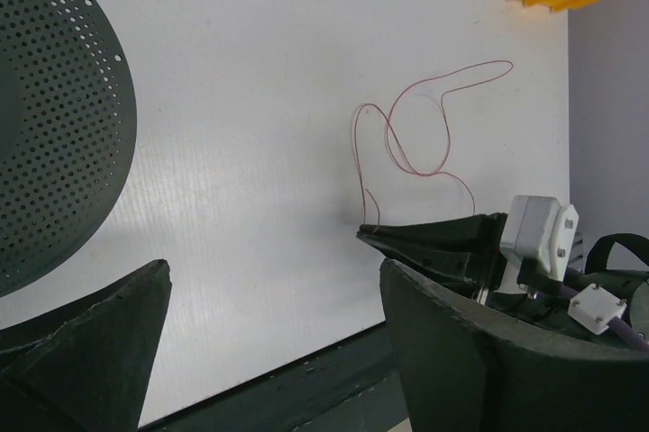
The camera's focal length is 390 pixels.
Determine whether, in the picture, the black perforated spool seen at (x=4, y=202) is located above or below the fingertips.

above

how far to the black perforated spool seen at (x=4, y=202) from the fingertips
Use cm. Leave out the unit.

14.1

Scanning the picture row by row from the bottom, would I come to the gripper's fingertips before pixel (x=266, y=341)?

no

